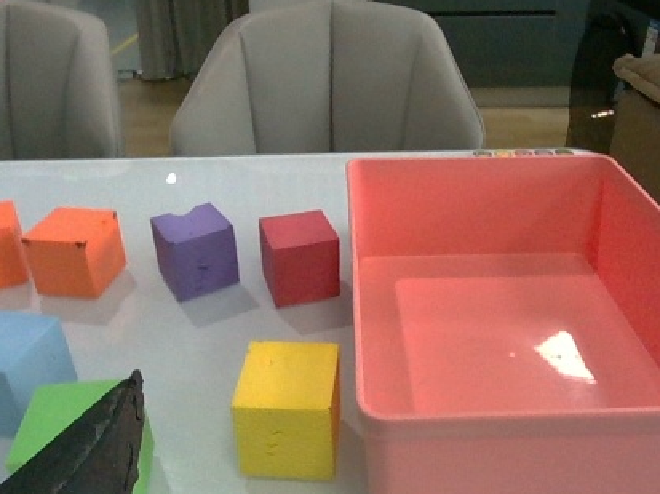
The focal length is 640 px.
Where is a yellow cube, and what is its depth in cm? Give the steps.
Location: (288, 384)
Endpoints: (283, 476), (288, 342)
Span in the image = sqrt((288 - 283)**2 + (476 - 342)**2) = 134 px
Actual span ~ 8.4 cm
Depth = focal length * actual span / span in the image = 640 * 8.4 / 134 = 40.1 cm
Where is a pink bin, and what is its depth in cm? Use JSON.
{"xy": [532, 301], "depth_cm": 56.3}
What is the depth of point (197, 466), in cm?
41.8
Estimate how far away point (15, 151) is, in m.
1.083
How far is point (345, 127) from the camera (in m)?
1.060
